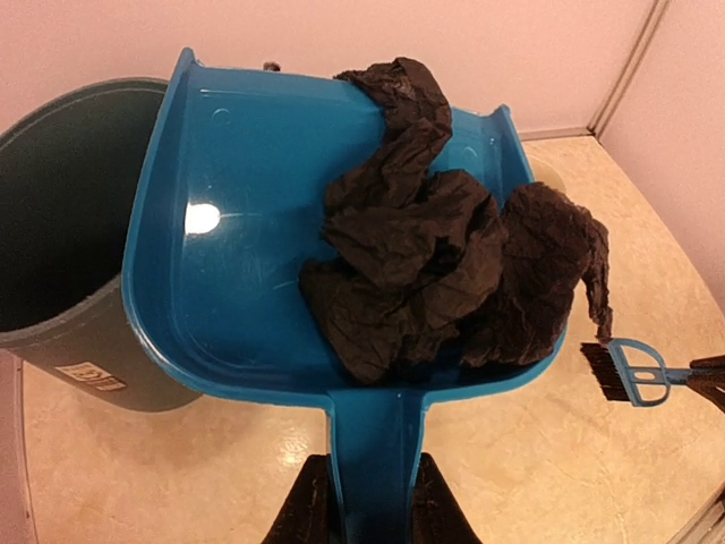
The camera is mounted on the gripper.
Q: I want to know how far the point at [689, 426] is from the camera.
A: about 41.7 cm
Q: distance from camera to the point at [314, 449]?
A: about 39.3 cm
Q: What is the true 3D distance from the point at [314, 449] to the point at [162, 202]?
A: about 36.2 cm
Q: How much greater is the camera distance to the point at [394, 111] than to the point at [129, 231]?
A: about 4.6 cm
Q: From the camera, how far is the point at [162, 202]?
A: about 9.5 cm
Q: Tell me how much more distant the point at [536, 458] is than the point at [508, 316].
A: about 30.4 cm
